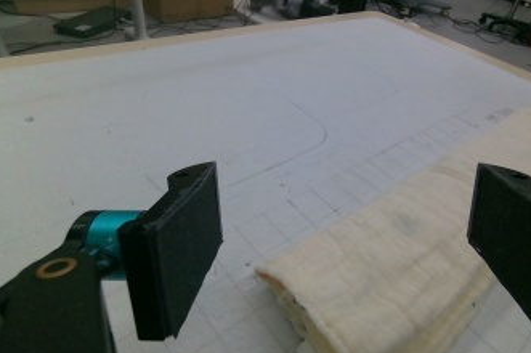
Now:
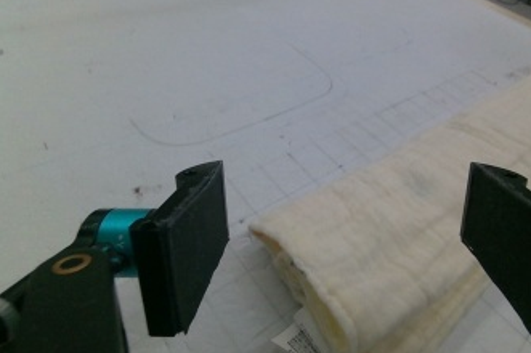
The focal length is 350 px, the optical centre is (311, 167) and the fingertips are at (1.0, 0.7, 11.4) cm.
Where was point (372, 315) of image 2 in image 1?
[365, 344]
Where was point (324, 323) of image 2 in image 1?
out of view
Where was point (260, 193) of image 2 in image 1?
[264, 238]
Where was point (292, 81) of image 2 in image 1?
[290, 132]
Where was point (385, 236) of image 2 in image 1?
[376, 273]
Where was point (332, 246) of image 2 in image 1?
[329, 284]
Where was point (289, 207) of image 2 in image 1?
[290, 250]
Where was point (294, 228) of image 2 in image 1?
[295, 269]
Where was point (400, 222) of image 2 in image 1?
[389, 260]
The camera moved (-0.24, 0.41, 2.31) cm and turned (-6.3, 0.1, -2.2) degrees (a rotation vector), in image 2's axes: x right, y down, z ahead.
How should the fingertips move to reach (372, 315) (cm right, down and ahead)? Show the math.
Match in image 1: (365, 344)
Lens distortion: small
Corrected for the turn = (365, 344) rotated by (6.3, -0.1, 2.2) degrees = (356, 300)
Shift in x = 356 − 372 = -16 px
Pixels from centre = 356 − 311 = 45 px
Depth = (focal length × move right − pixels from centre × move ahead) / shift = (350 × (-0.24) − 45 × 2.31) / (-16) = (-84 − 103.95) / (-16) = -187.95 / (-16) = 11.7 cm
Right of the camera = (x − centre x) × depth / focal length = (372 − 311) × 11.7 / 350 = 2.0 cm
Down from the camera = (y − centre y) × depth / focal length = (315 − 167) × 11.7 / 350 = 4.9 cm
From the fingertips = (right, down, depth) − fingertips = (2.0, 4.9, 11.7) − (1.0, 0.7, 11.4) = (1.0, 4.2, 0.3) cm
If I closed now, would that point be between the fingertips? no
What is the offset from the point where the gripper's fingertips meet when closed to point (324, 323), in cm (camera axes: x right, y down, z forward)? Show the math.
Match in image 1: out of view, so can't triangulate
Depth by eye ≈ 12.7 cm
Right of the camera = (x − centre x) × depth / focal length = (324 − 311) × 12.7 / 350 = 0.5 cm
Down from the camera = (y − centre y) × depth / focal length = (323 − 167) × 12.7 / 350 = 5.7 cm
From the fingertips = (right, down, depth) − fingertips = (0.5, 5.7, 12.7) − (1.0, 0.7, 11.4) = (-0.5, 5.0, 1.3) cm
If I closed now, would that point be between the fingertips? no
